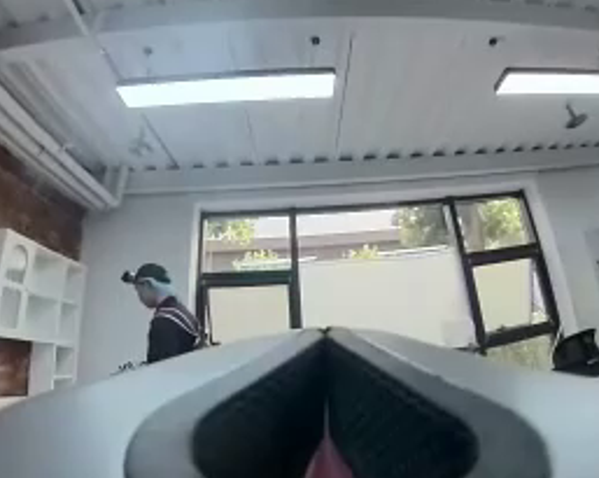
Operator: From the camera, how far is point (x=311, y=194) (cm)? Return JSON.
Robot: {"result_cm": 349.3}
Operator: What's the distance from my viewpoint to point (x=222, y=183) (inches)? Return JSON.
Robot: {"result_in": 131.8}
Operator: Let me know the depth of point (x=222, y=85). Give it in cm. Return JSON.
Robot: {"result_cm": 169.0}
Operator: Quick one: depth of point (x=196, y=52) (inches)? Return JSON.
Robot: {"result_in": 75.0}
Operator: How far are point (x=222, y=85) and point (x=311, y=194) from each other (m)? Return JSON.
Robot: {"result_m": 1.911}
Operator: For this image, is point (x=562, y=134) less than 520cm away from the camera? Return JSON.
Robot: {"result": true}
